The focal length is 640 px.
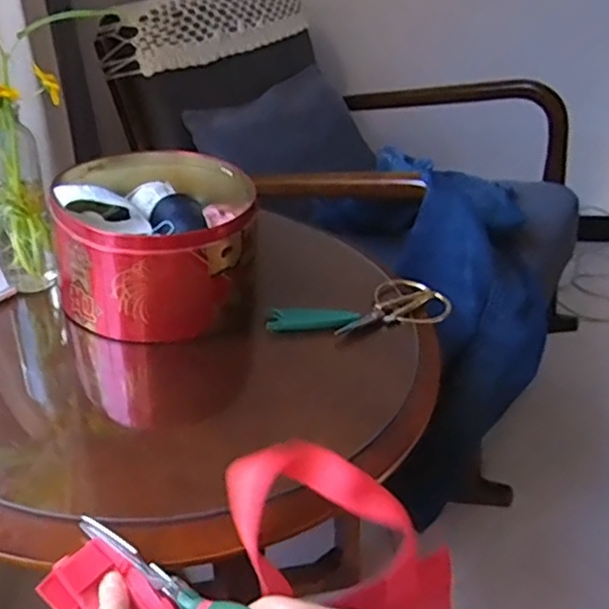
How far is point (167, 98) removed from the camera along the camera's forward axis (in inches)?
44.04

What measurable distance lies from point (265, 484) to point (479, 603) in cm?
91.5

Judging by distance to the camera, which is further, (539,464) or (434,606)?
(539,464)

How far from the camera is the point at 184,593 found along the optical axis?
37.5 cm

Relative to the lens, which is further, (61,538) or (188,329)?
(188,329)

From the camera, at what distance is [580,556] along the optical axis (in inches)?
49.27

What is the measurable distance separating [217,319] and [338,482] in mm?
236

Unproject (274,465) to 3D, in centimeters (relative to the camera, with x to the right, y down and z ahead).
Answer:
(-2.2, 11.1, 43.8)

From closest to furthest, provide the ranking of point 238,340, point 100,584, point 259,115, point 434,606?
point 100,584 → point 434,606 → point 238,340 → point 259,115

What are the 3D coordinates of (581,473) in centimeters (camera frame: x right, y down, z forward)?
(56.4, 35.2, 138.7)

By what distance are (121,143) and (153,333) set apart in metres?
0.627

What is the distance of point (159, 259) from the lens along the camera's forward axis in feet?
1.872

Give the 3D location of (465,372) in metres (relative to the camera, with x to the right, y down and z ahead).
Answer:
(0.235, 0.103, 0.986)

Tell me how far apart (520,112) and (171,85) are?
2.500ft

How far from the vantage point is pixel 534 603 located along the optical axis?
46.95 inches

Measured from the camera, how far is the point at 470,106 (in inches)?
61.06

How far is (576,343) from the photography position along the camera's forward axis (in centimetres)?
161.7

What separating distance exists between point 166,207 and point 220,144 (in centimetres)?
57.3

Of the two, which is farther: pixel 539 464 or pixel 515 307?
pixel 539 464

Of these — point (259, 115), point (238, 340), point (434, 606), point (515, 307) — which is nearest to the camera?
point (434, 606)

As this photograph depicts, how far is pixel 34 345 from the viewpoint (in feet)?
2.367

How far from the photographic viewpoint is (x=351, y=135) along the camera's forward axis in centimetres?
146.7

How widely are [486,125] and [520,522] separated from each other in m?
0.874
